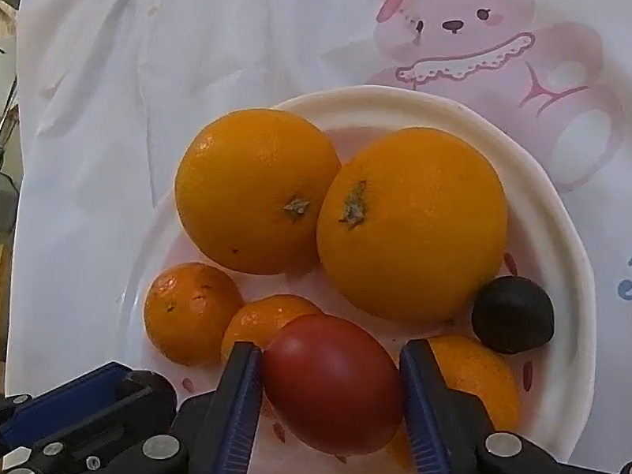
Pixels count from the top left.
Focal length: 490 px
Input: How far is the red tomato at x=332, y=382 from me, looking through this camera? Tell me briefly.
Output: Roughly 4.2 inches from the viewpoint.
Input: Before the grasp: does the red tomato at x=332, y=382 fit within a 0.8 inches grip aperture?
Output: No
